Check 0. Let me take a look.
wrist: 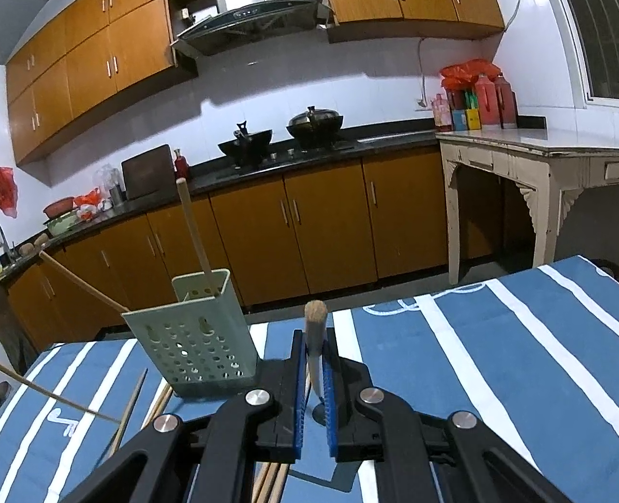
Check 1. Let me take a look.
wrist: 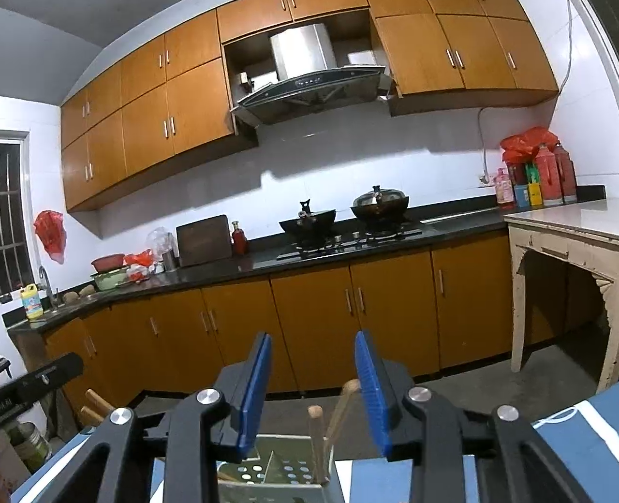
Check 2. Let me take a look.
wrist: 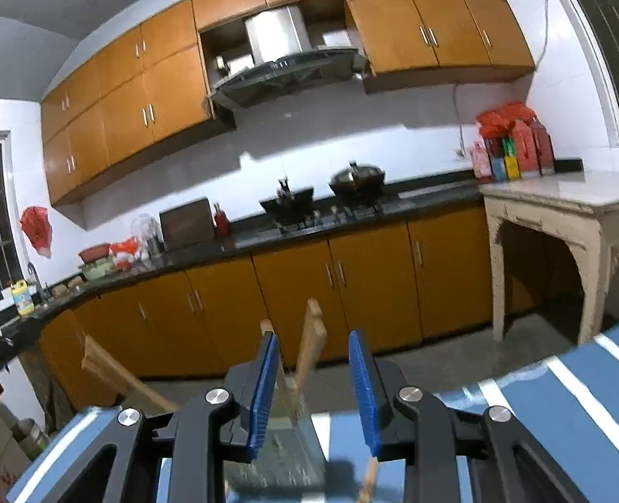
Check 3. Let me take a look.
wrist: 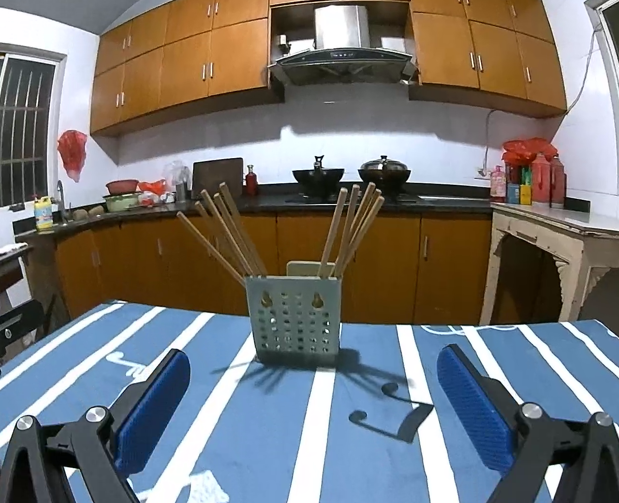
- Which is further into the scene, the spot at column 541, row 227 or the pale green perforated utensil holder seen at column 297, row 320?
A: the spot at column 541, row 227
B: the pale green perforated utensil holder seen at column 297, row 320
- A
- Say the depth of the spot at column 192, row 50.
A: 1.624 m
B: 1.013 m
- A
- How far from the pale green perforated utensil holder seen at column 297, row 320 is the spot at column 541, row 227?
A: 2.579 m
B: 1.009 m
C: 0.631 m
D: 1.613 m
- B
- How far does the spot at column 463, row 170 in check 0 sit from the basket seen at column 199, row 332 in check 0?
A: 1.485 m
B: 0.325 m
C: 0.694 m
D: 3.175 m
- A
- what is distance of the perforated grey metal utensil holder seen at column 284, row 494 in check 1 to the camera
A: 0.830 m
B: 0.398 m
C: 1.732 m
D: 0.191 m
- D
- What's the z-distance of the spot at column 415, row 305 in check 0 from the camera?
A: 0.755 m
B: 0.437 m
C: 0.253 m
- B
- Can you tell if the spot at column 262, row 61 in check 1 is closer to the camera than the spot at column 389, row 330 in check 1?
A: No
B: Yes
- A
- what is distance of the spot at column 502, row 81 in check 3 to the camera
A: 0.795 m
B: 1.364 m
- B
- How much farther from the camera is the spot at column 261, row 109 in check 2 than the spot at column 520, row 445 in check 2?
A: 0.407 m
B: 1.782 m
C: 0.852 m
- B
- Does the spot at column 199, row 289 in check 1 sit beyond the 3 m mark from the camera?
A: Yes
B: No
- B
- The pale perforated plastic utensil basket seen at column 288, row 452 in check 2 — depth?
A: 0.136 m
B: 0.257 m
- B
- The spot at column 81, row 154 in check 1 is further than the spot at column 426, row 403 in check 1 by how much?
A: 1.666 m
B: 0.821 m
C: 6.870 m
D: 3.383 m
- A
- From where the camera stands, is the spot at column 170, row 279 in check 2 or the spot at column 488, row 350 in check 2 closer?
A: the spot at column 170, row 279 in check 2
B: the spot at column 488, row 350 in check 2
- B
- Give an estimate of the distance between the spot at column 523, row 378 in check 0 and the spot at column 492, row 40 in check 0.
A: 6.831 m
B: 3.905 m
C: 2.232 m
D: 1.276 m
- C
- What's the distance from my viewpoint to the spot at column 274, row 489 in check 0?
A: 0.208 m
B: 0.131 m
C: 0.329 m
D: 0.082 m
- A
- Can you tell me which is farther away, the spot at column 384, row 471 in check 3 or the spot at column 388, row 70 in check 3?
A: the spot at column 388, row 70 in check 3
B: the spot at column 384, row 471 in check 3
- A
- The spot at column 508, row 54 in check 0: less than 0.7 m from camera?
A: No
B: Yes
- A
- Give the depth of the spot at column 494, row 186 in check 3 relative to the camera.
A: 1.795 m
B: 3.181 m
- A
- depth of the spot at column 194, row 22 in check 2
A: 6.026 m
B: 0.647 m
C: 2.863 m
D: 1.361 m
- D
